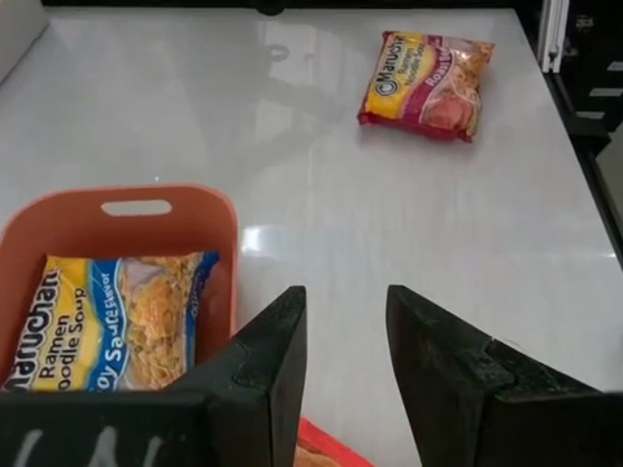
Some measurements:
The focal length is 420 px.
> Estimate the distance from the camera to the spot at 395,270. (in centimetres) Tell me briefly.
The depth of the spot at 395,270 is 32.8 centimeters.
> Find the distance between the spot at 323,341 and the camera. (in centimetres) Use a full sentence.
In this image, the depth of the spot at 323,341 is roughly 29.8 centimeters.
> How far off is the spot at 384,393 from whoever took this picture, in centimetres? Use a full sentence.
The range from the camera to the spot at 384,393 is 28.0 centimeters.
